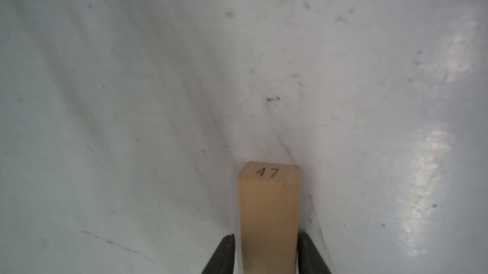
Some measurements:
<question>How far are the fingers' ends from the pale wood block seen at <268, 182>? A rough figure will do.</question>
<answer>About 0.04 m.</answer>
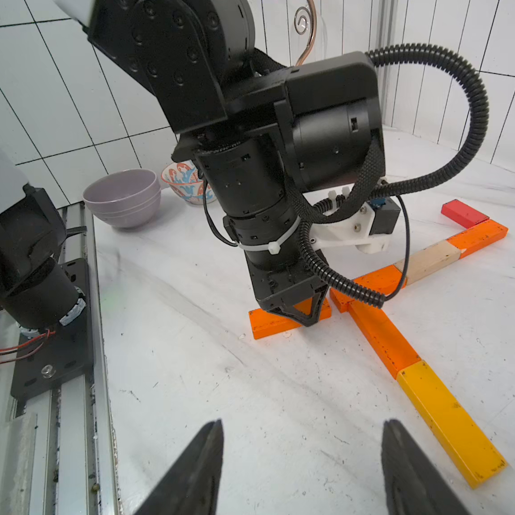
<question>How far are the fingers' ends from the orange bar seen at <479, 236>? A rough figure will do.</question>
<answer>About 0.41 m.</answer>
